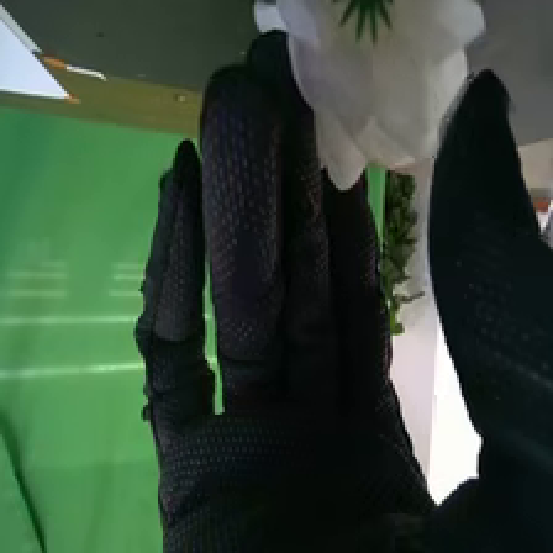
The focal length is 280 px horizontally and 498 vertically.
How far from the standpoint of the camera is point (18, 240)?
977mm

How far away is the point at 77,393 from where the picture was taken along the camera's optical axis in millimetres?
1080

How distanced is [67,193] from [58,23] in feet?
3.55

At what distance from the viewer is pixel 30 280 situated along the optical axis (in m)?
1.00

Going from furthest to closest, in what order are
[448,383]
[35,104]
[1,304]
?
[448,383]
[1,304]
[35,104]

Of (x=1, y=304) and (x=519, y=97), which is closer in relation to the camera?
(x=519, y=97)

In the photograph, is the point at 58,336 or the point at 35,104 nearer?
the point at 35,104

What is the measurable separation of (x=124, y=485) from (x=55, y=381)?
0.36m

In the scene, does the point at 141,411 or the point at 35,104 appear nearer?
the point at 35,104

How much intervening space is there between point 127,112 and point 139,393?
1.05 meters

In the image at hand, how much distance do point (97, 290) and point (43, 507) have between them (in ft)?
1.71

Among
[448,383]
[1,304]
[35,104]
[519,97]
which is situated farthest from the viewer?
[448,383]

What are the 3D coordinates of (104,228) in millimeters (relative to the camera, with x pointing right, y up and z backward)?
(-667, 100, -1061)

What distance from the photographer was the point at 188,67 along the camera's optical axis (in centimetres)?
19.5

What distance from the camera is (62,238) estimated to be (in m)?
1.02

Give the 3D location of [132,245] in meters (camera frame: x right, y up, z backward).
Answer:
(-0.580, 0.064, -1.094)

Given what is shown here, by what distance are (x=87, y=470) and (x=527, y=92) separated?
4.660 feet

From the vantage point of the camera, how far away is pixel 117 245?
1.08m

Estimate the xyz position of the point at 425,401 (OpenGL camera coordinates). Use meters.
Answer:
(1.420, -0.689, -2.684)

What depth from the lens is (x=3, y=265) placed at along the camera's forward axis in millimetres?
970

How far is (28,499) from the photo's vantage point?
105.4cm

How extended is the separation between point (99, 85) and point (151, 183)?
37.33 inches

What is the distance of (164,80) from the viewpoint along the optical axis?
21.2 centimetres
